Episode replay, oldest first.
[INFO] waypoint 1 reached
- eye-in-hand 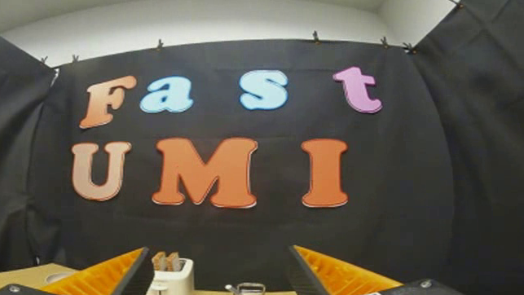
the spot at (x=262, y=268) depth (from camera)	84 cm
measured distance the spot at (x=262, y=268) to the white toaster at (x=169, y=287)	40 cm
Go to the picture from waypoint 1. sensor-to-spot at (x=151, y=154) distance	92 cm
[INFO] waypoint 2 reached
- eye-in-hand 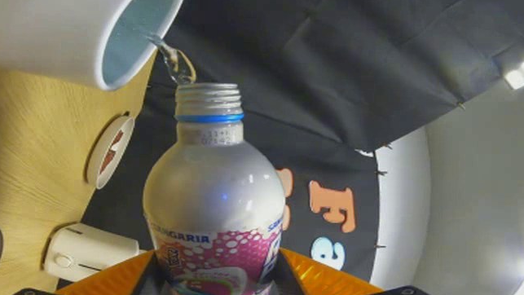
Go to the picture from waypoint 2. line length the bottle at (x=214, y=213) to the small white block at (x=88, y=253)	46 cm
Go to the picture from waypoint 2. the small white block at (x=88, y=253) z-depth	38 cm
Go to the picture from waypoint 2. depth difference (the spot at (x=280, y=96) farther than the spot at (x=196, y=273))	86 cm
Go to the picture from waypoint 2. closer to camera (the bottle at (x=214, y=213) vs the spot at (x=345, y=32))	the bottle at (x=214, y=213)
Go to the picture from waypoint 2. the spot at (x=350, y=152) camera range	125 cm
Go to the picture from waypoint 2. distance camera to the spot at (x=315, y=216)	104 cm
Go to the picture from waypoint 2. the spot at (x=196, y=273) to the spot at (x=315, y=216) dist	100 cm
